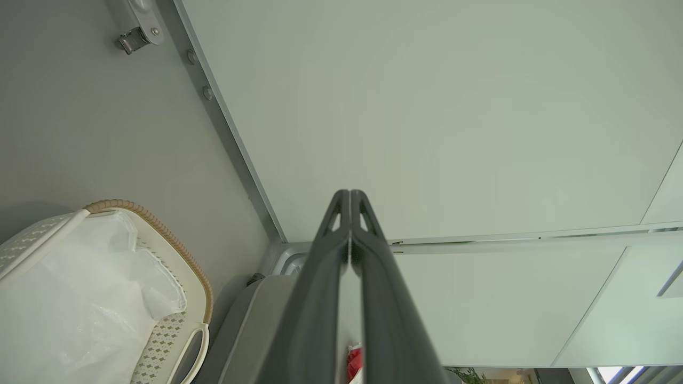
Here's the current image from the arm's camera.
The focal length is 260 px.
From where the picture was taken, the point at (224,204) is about 74.7 centimetres away.
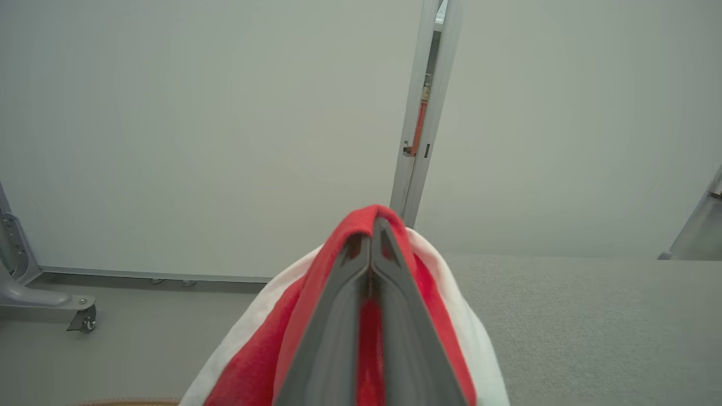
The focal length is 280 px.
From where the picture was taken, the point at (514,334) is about 33.3 centimetres away.
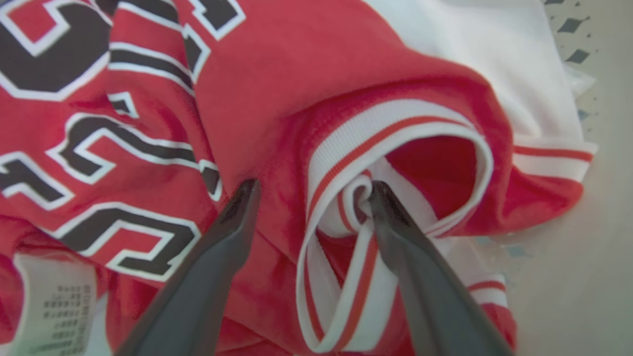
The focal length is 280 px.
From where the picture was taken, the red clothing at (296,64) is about 8.4 centimetres away.
